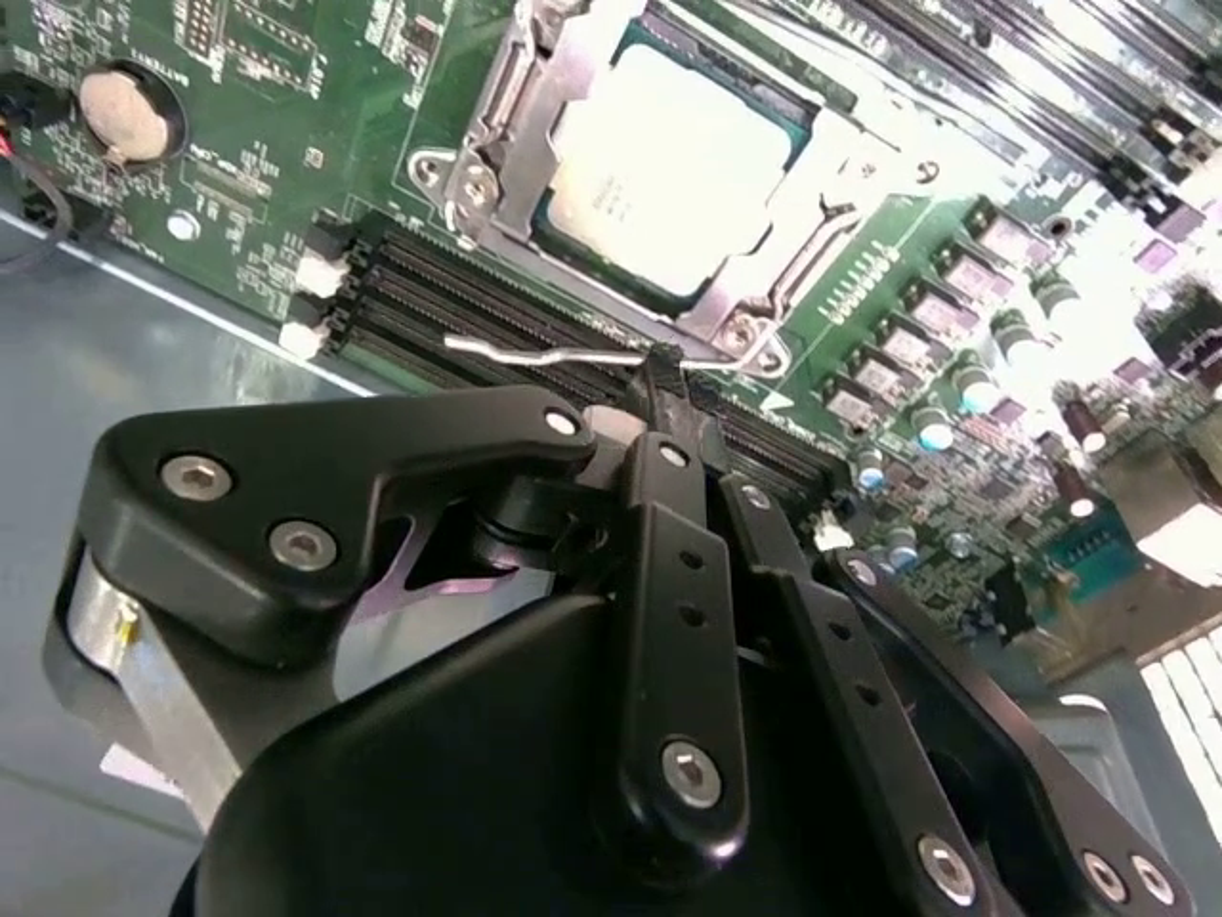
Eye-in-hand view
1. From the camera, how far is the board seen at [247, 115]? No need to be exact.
Approx. 17 cm.
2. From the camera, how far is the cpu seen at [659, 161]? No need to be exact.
Approx. 16 cm.
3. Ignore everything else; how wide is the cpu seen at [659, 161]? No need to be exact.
Approx. 5 cm.
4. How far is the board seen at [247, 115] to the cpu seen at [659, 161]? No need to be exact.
Approx. 10 cm.
